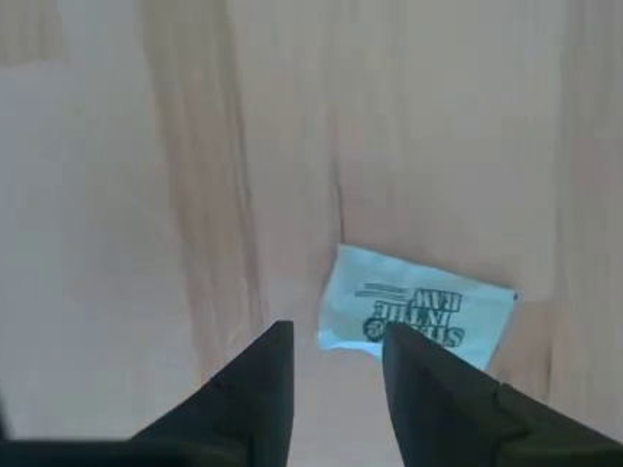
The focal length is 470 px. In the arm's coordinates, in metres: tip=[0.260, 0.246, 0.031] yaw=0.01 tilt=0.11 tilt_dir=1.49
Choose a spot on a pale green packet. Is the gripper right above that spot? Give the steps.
Pale green packet: pixel (385, 289)
Spot straight below the gripper: (328, 297)
Error right in the image ≈ 0.017 m
Error up in the image ≈ 0.002 m
Image right, in the arm's axes = (cos(yaw), sin(yaw)) = (cos(0.01), sin(0.01)) = (1.000, 0.010)
Image up, in the arm's axes = (-sin(yaw), cos(yaw)) = (-0.010, 1.000)
Move = error right × image right + error up × image up = 0.017 × (1.000, 0.010) + 0.002 × (-0.010, 1.000) = (0.017, 0.002) m
Target = tip + move = (0.260, 0.246) + (0.017, 0.002) = (0.277, 0.248) m
Distance to move = √(0.017² + 0.002²) = 0.017 m
Lined up (within 0.02 m)? 0.017 < 0.02, so yes
